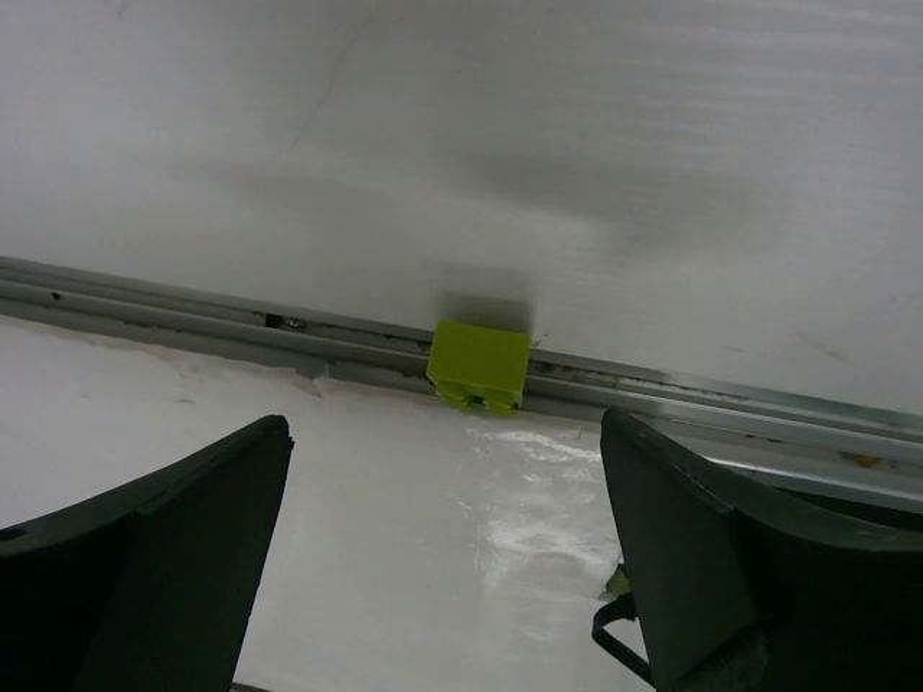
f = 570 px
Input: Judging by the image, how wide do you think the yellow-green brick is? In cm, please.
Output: 3.2cm
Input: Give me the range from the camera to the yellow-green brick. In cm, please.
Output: 18.5cm, roughly.
